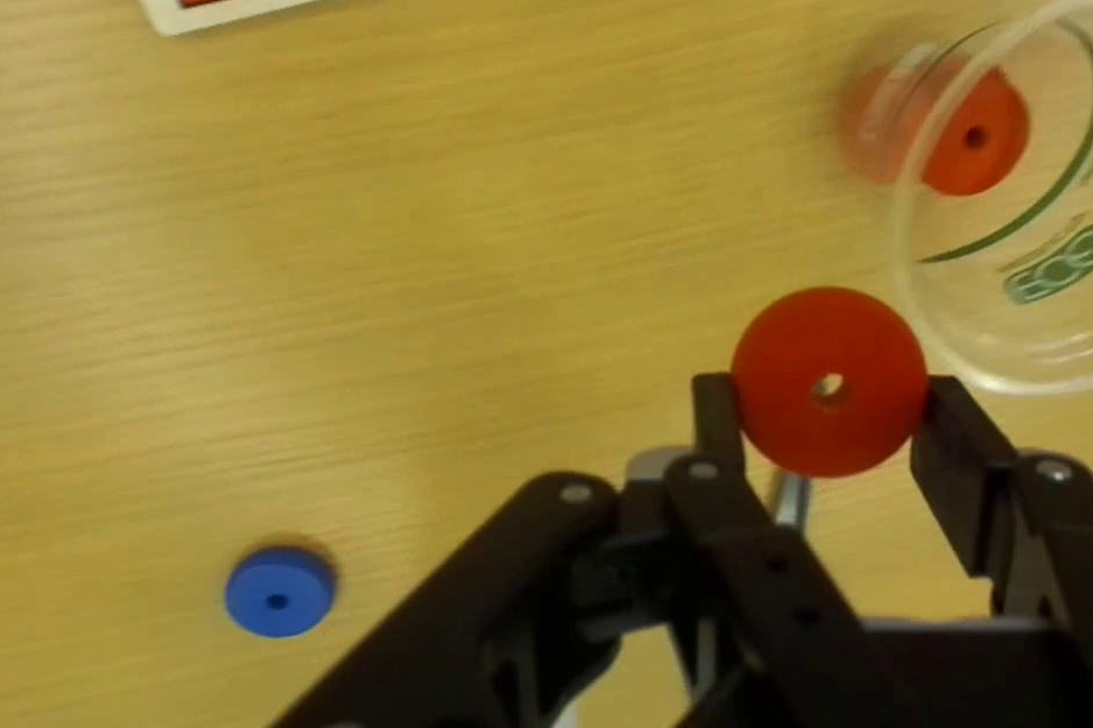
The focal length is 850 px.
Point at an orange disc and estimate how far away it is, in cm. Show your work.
Position in the image: (788, 355)
Opposite edges: (812, 288), (850, 476)
Size in pixels = √((850 − 812)² + (476 − 288)²) = 192 px
True size ≈ 3.7 cm
Depth = focal length × true size / size in pixels = 850 × 3.7 / 192 = 16.4 cm
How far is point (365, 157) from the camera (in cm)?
26.8
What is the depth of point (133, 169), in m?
0.259
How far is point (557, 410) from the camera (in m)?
0.316
